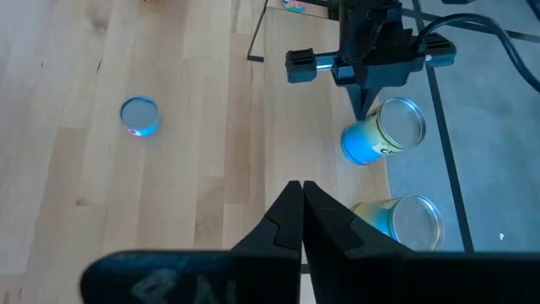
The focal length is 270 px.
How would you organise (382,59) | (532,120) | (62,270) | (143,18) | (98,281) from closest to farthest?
(98,281) → (382,59) → (62,270) → (143,18) → (532,120)

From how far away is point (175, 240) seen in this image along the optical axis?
1.504ft

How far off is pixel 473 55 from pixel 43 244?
108.53 inches

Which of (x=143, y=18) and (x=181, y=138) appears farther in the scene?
(x=143, y=18)

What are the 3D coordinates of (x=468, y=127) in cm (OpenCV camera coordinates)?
(140.6, -15.9, 189.2)

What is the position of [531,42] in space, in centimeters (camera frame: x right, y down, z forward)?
(227.0, -92.8, 232.4)

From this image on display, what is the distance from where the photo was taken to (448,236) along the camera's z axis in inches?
63.32

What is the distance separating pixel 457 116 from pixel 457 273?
2.29 metres

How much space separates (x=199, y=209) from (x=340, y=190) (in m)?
0.25

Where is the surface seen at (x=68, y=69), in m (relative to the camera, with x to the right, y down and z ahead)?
(-0.362, -0.146, 0.488)

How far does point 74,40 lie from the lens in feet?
1.66

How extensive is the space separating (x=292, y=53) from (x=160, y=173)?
0.31 meters

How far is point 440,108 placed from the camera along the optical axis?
1.88m

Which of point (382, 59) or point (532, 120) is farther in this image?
point (532, 120)

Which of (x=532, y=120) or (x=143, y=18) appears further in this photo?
(x=532, y=120)

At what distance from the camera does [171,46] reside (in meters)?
0.55

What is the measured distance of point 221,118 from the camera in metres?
0.54

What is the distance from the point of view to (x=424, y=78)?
1.91m

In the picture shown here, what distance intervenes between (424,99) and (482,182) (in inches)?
26.28

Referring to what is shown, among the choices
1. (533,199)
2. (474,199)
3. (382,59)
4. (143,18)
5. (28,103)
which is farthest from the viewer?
(533,199)

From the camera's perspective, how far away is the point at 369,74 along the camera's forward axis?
0.26m

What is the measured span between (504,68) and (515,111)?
0.37m

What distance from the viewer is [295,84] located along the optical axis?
16.76 inches
